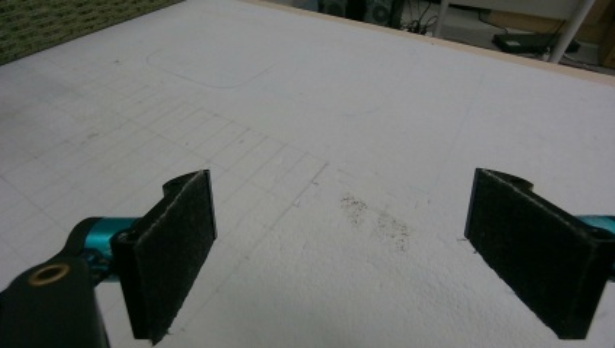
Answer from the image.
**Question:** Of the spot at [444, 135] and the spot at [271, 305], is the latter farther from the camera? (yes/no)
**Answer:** no

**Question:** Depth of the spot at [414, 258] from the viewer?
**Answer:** about 18.2 cm

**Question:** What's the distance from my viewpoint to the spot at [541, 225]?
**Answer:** about 7.1 cm

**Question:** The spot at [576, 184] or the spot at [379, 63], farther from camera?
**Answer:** the spot at [379, 63]

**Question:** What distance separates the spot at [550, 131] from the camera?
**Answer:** about 26.9 cm

